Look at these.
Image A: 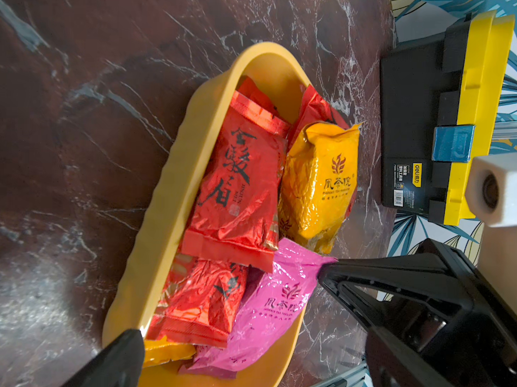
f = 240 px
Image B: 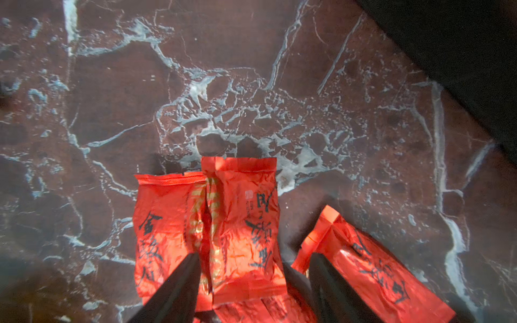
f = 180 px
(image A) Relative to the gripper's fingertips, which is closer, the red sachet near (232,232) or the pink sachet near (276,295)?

red sachet

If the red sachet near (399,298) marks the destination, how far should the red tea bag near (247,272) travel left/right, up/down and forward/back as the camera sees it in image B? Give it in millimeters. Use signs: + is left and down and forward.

(-107, 17, 0)

